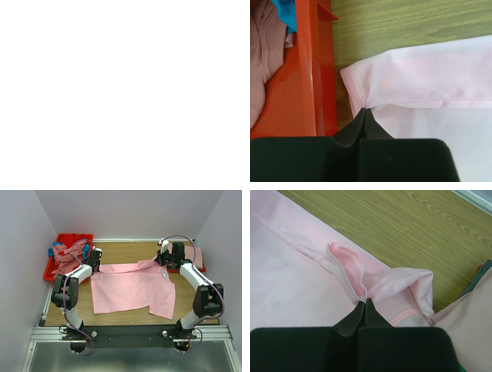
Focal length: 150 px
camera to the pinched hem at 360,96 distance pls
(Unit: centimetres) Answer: It's about 19.2cm away.
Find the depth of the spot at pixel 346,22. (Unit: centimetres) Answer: I'd estimate 19.2cm.
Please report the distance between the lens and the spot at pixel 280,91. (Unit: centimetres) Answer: Roughly 22.4cm from the viewpoint.
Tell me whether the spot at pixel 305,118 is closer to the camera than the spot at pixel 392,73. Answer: Yes.
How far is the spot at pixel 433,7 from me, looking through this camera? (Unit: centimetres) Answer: Roughly 16.8cm.
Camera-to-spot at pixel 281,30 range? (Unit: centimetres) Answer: Roughly 19.2cm from the viewpoint.
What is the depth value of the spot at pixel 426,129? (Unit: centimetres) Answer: 18.9cm from the camera.
